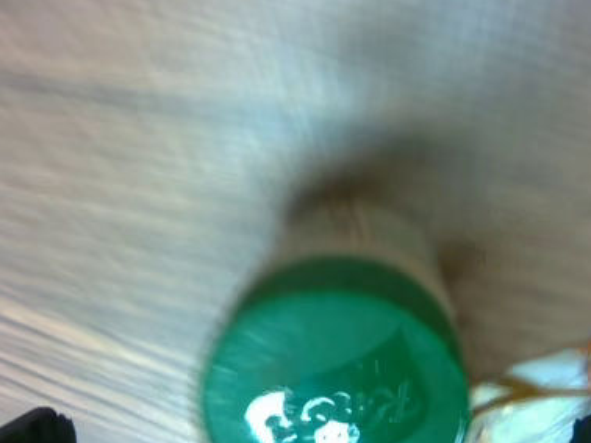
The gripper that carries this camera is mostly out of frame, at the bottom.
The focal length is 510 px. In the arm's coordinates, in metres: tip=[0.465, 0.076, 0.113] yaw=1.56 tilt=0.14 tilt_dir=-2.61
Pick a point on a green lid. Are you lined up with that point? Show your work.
Green lid: at (335, 404)
Where the gripper would land: (340, 372)
Gap right in the image ~ -0.002 m
Gap up in the image ~ -0.008 m
Image right, in the arm's axes = (cos(yaw), sin(yaw)) = (cos(1.56), sin(1.56)) = (0.011, 1.000)
Image up, in the arm's axes = (-sin(yaw), cos(yaw)) = (-1.000, 0.011)
Move = gap right * image right + gap up * image up = -0.002 * (0.011, 1.000) + (-0.008) * (-1.000, 0.011) = (0.008, -0.002) m
Target = tip + move = (0.465, 0.076) + (0.008, -0.002) = (0.473, 0.074) m
Distance to move = sqrt(0.008**2 + (-0.002)**2) = 0.008 m
Lined up (within 0.02 m)? 0.008 < 0.02, so yes
